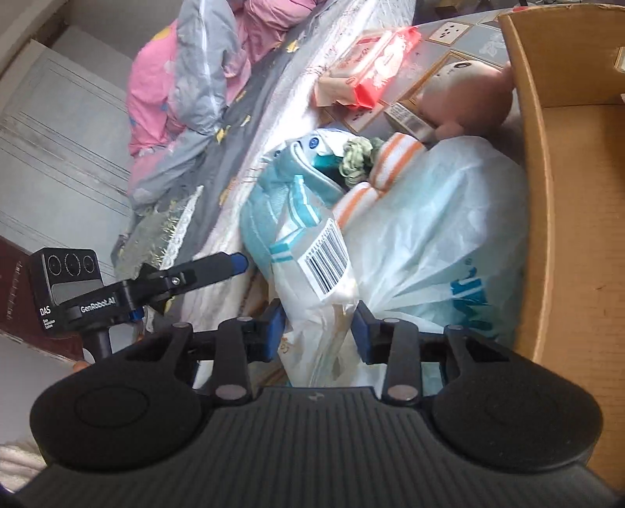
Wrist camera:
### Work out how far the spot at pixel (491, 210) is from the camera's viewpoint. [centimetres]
13.7 centimetres

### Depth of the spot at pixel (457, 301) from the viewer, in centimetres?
13.2 centimetres

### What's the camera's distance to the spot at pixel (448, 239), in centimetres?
14.3 centimetres

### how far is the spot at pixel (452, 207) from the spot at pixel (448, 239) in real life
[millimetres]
19 millimetres

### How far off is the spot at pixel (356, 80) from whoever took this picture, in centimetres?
37.6 centimetres

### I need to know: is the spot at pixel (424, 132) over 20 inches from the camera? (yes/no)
no

